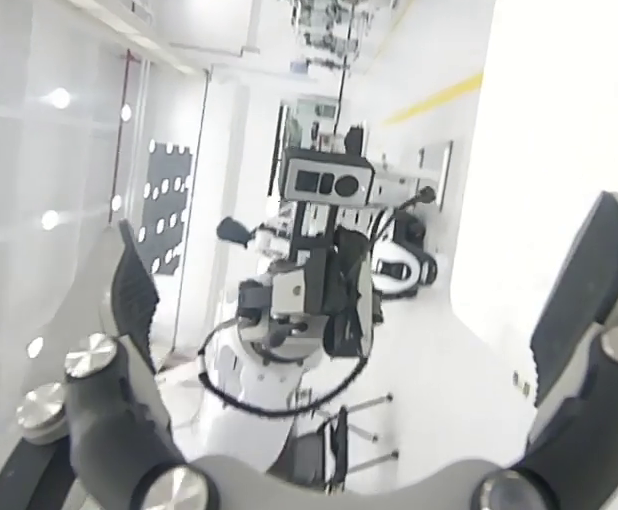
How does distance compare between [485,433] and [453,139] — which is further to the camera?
[453,139]

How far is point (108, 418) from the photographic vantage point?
2.97 inches

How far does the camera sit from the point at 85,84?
6.39m

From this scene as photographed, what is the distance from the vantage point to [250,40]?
21.798ft

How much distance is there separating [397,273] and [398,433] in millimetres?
1245

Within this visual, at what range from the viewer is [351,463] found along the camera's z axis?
4.08m

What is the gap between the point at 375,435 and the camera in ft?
12.74

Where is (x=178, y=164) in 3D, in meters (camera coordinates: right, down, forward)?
(-2.055, -1.514, 7.232)

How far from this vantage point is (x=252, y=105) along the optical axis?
6.96 meters

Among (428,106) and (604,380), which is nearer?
(604,380)

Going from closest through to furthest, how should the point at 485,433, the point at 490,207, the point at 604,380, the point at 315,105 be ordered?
the point at 604,380 < the point at 490,207 < the point at 485,433 < the point at 315,105

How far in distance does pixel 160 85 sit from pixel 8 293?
358.1 cm

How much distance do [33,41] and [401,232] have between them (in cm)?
531.2

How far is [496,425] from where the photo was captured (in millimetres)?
1938

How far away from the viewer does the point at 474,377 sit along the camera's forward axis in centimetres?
219.0

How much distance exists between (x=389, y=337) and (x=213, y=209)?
4369mm

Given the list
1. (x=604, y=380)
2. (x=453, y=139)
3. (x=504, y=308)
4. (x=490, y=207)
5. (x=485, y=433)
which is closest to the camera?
(x=604, y=380)

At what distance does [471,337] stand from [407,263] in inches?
26.46

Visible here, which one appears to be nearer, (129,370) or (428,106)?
(129,370)

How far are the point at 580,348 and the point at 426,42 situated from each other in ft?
12.96

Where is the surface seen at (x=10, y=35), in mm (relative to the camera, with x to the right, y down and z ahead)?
(-3416, -2573, 5151)

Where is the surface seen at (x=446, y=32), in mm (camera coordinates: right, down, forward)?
(1023, -1650, 2998)

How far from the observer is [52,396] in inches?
3.35
